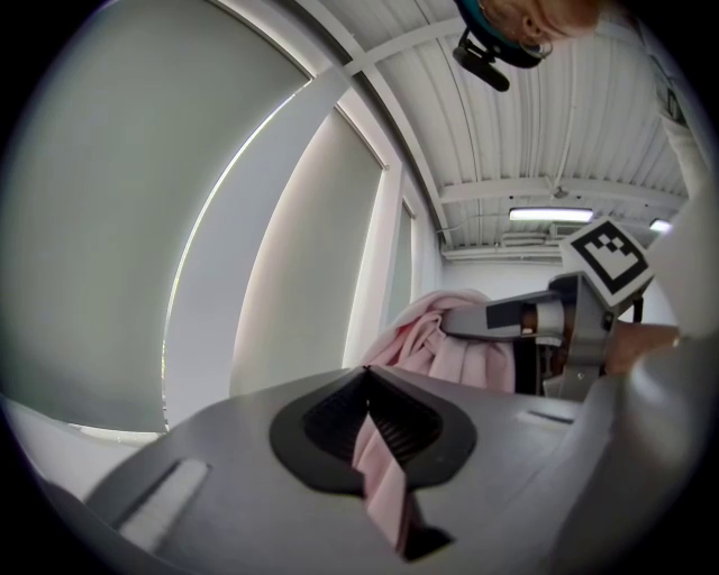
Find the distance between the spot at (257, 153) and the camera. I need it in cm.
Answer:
around 45 centimeters
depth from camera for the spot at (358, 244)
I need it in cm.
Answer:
around 121 centimeters
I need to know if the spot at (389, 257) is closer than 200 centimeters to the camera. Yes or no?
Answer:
yes
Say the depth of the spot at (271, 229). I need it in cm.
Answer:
around 68 centimeters
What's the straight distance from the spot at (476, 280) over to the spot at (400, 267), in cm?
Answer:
around 191 centimeters
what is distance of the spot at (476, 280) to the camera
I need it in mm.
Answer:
around 2771 millimeters
